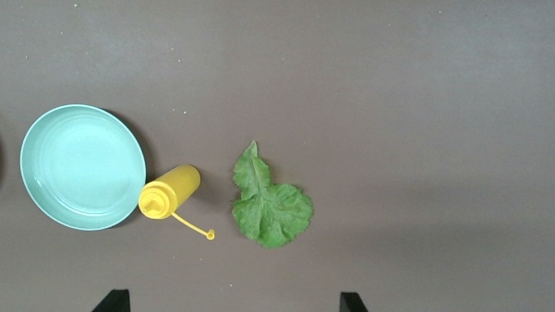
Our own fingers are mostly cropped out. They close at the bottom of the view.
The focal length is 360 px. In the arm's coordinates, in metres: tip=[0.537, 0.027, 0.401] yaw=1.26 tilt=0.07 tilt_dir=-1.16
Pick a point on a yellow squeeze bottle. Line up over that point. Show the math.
Yellow squeeze bottle: pixel (163, 194)
Going straight down, the gripper lands at: (265, 168)
Gap right in the picture ≈ -0.115 m
Gap up in the picture ≈ -0.009 m
Picture right, in the arm's axes = (cos(yaw), sin(yaw)) = (cos(1.26), sin(1.26)) = (0.306, 0.952)
Picture up, in the arm's axes = (-sin(yaw), cos(yaw)) = (-0.952, 0.306)
Move = gap right * picture right + gap up * picture up = -0.115 * (0.306, 0.952) + (-0.009) * (-0.952, 0.306) = (-0.027, -0.112) m
New position = tip + move = (0.537, 0.027) + (-0.027, -0.112) = (0.510, -0.085) m
Distance to move = sqrt((-0.027)^2 + (-0.112)^2) = 0.115 m
Lined up before the move (within 0.02 m)? 0.115 >= 0.02, so no
